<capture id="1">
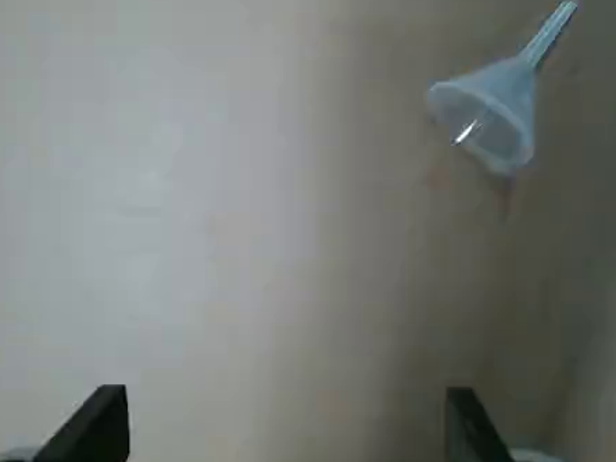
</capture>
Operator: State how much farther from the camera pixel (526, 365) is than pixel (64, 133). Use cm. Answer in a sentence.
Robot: The front-to-back separation from pixel (64, 133) back to pixel (526, 365) is 7.3 centimetres.
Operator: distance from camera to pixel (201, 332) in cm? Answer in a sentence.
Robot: In camera coordinates, pixel (201, 332) has a depth of 48.7 centimetres.
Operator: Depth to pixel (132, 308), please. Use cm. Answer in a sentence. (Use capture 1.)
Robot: The image puts pixel (132, 308) at a depth of 47.9 centimetres.
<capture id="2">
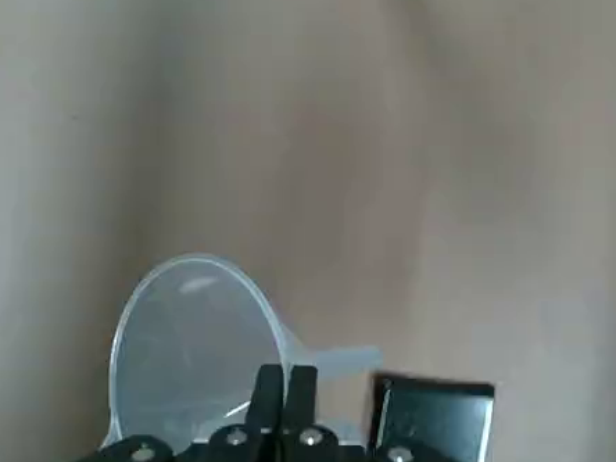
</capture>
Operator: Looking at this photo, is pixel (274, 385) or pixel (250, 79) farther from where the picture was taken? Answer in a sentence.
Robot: Seen from the camera, of pixel (274, 385) and pixel (250, 79) the further one is pixel (250, 79).
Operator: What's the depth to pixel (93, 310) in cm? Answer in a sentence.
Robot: Pixel (93, 310) lies at roughly 47.4 centimetres from the camera.
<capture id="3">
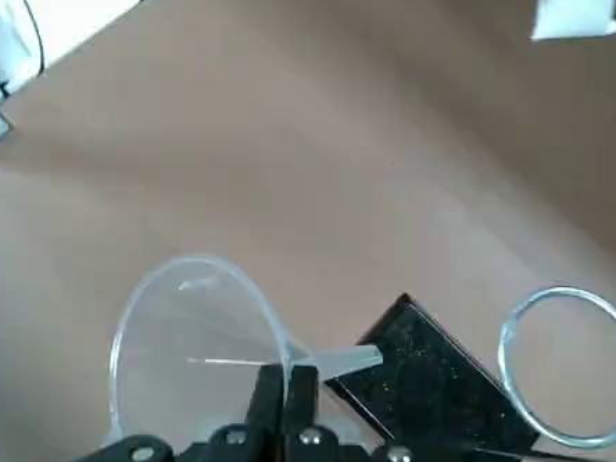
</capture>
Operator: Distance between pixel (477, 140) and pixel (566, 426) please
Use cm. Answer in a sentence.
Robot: The distance from pixel (477, 140) to pixel (566, 426) is 35.1 centimetres.
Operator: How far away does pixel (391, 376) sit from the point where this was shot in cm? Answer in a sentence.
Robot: In camera coordinates, pixel (391, 376) has a depth of 57.8 centimetres.
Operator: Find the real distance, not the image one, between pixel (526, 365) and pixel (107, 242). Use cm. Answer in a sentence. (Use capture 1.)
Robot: distance from pixel (526, 365) to pixel (107, 242) is roughly 39.6 centimetres
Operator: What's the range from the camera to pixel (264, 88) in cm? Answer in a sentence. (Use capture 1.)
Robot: The camera is separated from pixel (264, 88) by 42.2 centimetres.
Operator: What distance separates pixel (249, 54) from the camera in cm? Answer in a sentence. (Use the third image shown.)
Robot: In camera coordinates, pixel (249, 54) has a depth of 69.3 centimetres.
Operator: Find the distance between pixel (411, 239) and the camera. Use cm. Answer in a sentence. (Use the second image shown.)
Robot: Along the camera's viewing axis, pixel (411, 239) is 54.5 centimetres out.
